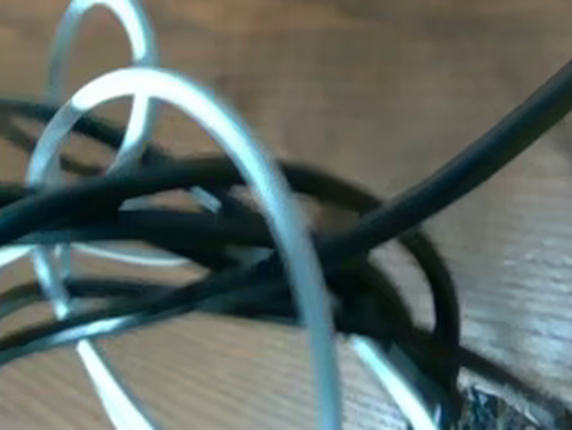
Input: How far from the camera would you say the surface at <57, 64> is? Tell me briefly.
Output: 12.1in or so.
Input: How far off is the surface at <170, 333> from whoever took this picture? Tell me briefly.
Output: Roughly 11.2in.
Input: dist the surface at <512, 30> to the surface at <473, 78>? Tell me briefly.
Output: approx 0.6in
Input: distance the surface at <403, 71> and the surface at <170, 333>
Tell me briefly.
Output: Somewhere around 5.3in.
